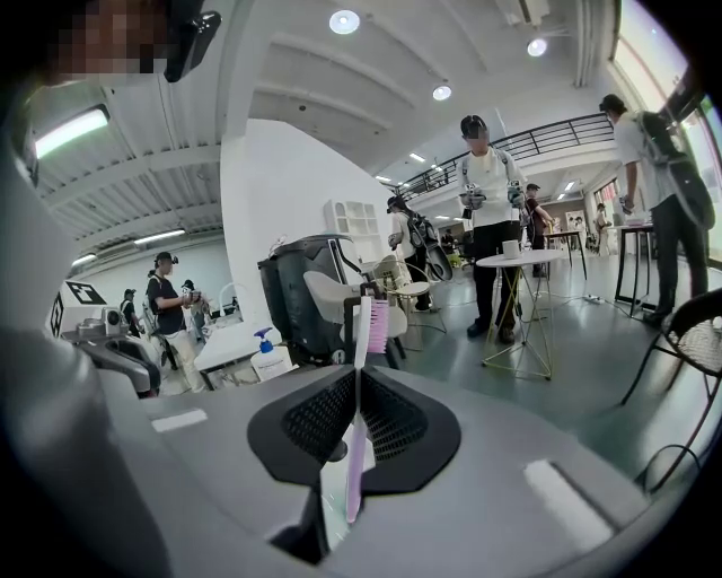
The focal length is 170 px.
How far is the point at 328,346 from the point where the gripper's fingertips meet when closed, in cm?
121.7

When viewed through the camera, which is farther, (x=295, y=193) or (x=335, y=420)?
(x=295, y=193)

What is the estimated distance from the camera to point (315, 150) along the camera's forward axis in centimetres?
258.3

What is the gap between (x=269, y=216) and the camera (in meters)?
2.078

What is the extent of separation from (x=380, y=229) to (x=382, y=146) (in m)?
4.468

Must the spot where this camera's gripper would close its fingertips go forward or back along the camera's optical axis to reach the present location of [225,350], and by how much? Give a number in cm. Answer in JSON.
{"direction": "forward", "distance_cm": 60.4}

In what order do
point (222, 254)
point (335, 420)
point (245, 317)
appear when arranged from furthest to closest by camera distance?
point (222, 254) > point (245, 317) > point (335, 420)

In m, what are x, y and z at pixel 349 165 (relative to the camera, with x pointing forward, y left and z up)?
(3.006, 0.252, 2.360)

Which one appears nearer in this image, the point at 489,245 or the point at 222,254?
the point at 489,245

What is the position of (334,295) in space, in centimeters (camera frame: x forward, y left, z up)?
(92.0, 14.9, -6.2)

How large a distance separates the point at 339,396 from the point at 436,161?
837.9cm

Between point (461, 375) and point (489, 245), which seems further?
point (489, 245)

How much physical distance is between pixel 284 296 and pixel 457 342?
1.508m

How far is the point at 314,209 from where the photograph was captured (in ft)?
8.273

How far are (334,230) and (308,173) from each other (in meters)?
1.102

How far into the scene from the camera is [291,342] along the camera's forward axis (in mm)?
1523

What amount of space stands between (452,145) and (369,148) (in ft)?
10.298

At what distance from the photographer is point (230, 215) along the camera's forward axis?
4.055 ft

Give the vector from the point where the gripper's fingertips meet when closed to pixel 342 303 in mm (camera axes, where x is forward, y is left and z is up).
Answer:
(622, 77, -30)

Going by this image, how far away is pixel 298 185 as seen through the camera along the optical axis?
7.763 feet

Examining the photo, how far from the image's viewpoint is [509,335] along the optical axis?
1.001 meters

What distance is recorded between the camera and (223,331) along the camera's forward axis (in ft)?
3.554

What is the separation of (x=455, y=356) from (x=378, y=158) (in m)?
7.134

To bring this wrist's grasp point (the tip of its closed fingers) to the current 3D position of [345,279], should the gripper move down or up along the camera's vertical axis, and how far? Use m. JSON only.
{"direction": "up", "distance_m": 0.089}

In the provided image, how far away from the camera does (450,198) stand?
4575 millimetres

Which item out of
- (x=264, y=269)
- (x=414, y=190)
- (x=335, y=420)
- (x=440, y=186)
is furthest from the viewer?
(x=414, y=190)

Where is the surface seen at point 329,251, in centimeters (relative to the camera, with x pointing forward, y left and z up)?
(132.1, 25.1, 25.8)
